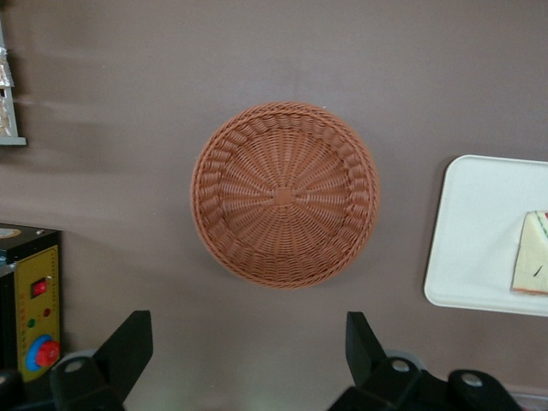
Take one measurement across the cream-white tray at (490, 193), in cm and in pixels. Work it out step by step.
Real size ≈ 26.6 cm
Edges: (485, 309), (499, 157)
Size in the image = sqrt((499 - 485)^2 + (309 - 157)^2) = 153 px
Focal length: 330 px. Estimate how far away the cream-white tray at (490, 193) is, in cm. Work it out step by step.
Depth = focal length * real size / size in the image = 330 * 26.6 / 153 = 57.4 cm
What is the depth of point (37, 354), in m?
0.564
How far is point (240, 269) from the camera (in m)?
0.542
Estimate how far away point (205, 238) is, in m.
0.530
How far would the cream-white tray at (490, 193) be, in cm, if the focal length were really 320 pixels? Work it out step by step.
Depth = focal length * real size / size in the image = 320 * 26.6 / 153 = 55.6 cm
